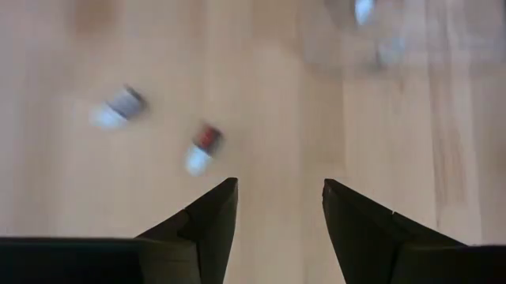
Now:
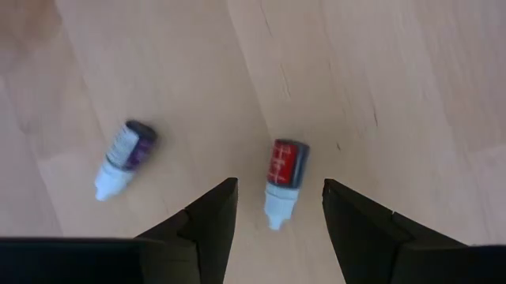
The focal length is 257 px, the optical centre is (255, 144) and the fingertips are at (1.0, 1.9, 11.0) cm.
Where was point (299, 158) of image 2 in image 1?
[217, 139]
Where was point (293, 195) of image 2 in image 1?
[206, 156]
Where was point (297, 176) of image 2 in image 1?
[212, 147]
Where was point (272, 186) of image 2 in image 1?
[194, 146]
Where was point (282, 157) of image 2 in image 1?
[206, 134]
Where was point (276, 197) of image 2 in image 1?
[196, 153]
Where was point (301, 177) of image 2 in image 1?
[214, 150]
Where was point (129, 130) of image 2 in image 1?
[129, 93]
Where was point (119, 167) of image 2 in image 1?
[118, 112]
